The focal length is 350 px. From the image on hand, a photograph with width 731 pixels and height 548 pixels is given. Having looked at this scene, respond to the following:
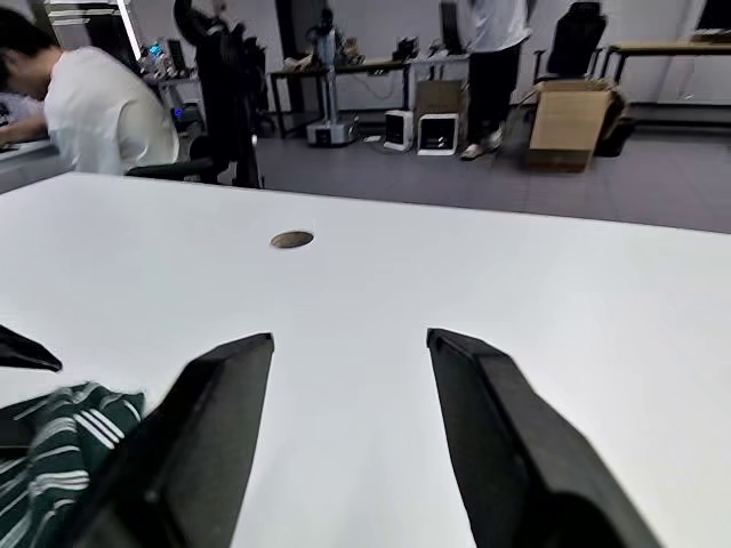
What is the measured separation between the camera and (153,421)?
0.195 feet

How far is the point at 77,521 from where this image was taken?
0.147 ft

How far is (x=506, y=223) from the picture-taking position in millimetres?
407

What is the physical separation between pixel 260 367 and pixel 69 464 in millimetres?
178

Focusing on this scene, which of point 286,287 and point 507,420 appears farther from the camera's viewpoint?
point 286,287

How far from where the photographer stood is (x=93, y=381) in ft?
0.81

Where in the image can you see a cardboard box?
(572, 121)

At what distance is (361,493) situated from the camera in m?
0.17

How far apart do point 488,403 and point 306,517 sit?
144 mm

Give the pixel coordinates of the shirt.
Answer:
(56, 456)

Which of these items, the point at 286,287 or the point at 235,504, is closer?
the point at 235,504

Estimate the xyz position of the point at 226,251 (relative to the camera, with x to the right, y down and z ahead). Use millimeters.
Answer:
(-164, -57, 418)

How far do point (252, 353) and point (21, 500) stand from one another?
197 millimetres

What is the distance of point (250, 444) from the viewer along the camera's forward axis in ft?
0.28

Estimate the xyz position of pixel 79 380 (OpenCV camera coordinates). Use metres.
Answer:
(-0.204, 0.059, 0.249)

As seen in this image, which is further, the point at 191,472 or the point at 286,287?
the point at 286,287

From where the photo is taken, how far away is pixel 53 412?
219 mm

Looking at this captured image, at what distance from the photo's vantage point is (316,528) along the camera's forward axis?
0.16 meters
